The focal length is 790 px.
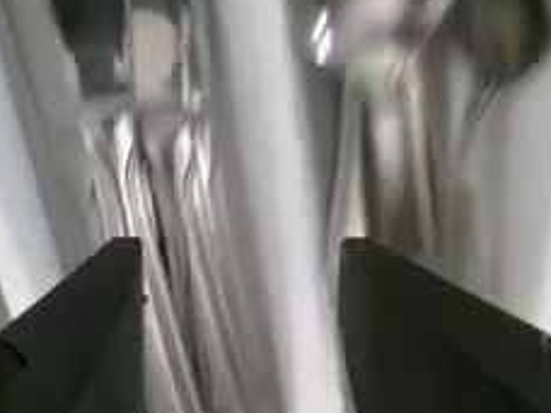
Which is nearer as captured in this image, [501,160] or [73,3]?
[73,3]

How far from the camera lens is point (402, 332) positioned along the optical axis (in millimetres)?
88

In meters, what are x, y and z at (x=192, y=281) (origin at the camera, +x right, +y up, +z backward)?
(-0.020, -0.018, -0.188)

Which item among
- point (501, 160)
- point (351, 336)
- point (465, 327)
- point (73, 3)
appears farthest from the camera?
point (501, 160)

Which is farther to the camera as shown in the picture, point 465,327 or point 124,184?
point 124,184

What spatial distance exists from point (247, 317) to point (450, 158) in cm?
6.0

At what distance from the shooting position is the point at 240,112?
16.0cm

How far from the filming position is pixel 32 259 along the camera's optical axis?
0.174 m

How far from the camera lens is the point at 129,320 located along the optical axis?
0.084 meters

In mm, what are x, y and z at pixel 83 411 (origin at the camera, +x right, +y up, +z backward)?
(-16, -17, -64)

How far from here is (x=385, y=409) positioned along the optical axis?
94mm

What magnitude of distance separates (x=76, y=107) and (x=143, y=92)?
1.5cm

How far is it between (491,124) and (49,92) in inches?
3.68

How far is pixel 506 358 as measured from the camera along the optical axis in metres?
0.076

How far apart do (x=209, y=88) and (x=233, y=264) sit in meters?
0.045

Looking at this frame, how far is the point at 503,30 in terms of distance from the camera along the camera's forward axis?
0.161m

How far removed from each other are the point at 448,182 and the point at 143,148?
2.71 inches

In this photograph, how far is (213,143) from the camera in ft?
0.553

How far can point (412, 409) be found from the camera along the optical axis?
0.087 metres

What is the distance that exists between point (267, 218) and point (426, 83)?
44 millimetres

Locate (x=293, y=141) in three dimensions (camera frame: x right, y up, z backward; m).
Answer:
(0.003, 0.013, -0.163)

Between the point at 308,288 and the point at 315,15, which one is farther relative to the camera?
the point at 308,288

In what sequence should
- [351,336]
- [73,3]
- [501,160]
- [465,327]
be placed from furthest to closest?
1. [501,160]
2. [73,3]
3. [351,336]
4. [465,327]
